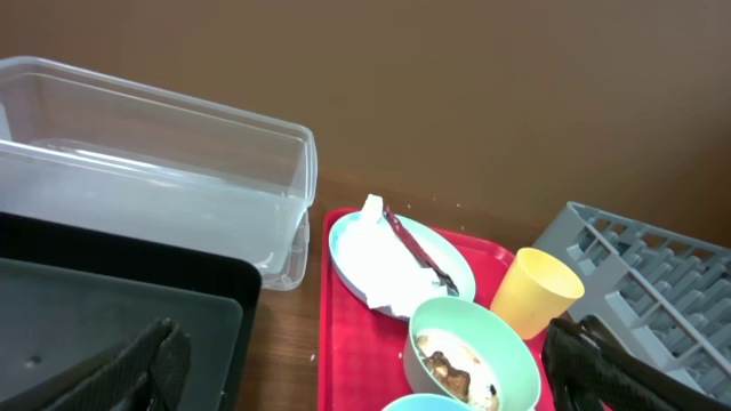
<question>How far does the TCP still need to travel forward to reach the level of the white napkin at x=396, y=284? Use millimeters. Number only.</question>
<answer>252</answer>
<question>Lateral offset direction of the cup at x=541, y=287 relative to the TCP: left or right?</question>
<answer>right</answer>
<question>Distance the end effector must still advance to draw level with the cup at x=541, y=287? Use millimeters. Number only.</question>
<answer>226</answer>
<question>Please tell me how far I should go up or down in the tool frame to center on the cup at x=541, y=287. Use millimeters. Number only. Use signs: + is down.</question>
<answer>163</answer>
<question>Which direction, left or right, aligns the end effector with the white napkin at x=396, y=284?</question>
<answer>right</answer>
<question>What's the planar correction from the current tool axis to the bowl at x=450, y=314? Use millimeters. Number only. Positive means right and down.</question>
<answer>83, 184</answer>
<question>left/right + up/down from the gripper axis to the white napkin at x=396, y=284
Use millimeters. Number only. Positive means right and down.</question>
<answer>33, 180</answer>
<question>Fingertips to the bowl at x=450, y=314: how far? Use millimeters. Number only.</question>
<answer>291</answer>
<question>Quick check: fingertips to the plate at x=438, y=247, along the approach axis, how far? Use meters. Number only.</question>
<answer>0.36</answer>
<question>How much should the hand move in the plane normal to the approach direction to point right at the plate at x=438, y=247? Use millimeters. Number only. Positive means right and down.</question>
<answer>97, 198</answer>
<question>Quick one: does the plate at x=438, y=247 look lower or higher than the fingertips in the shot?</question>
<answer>higher</answer>
